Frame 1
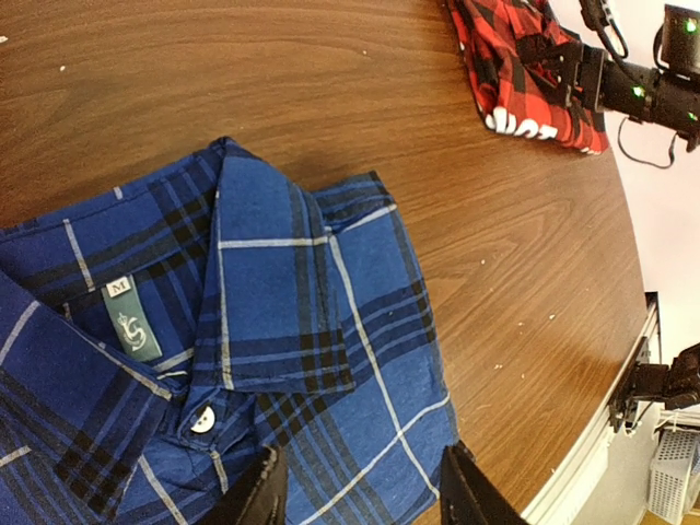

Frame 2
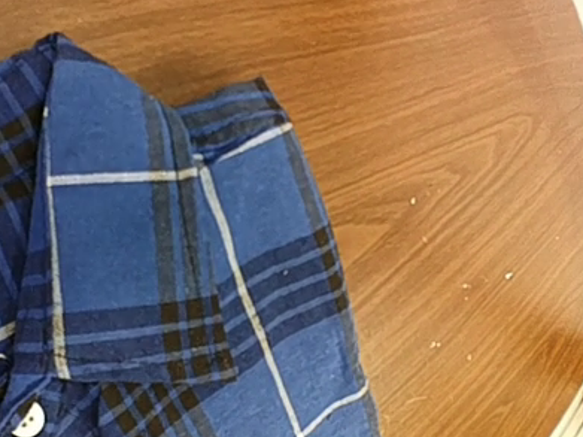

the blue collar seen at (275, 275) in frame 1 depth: 16.0 cm.
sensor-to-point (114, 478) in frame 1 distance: 10.4 cm.
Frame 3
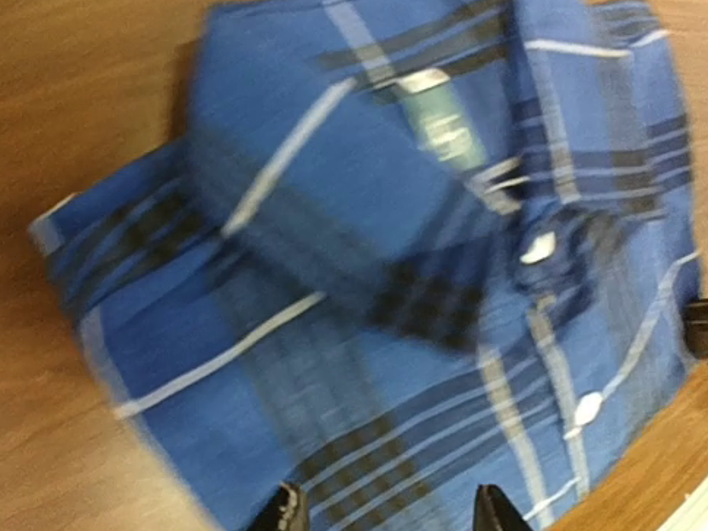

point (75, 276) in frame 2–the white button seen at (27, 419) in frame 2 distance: 4.7 cm.
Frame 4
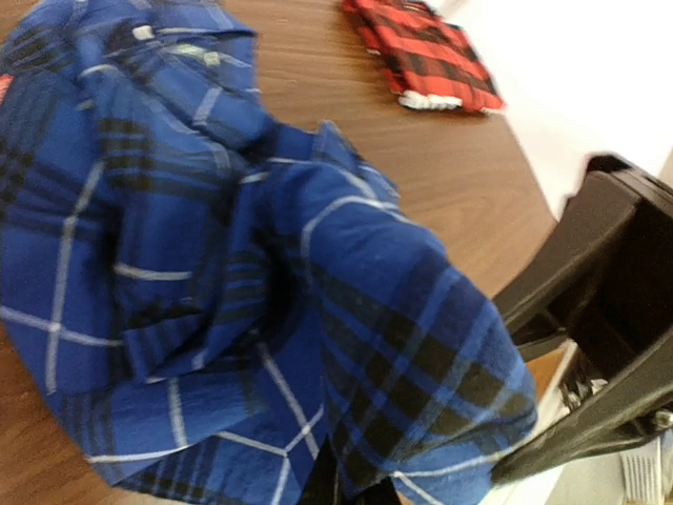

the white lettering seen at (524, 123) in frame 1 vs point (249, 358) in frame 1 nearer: Point (249, 358) in frame 1.
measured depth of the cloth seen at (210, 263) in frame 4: 16.3 cm.
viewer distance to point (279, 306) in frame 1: 15.9 cm.
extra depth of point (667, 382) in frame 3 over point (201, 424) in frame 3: 8.7 cm.
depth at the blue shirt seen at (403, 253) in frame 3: 14.3 cm.
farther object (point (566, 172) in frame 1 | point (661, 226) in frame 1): Point (661, 226) in frame 1.
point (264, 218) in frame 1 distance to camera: 16.0 cm.
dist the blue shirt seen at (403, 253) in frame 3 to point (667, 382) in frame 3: 18.2 cm.
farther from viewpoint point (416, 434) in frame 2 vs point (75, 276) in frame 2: Point (416, 434) in frame 2.
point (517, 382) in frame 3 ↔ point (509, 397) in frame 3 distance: 0.6 cm.
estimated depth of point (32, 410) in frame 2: 13.0 cm.
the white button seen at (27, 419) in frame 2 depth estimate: 12.8 cm.
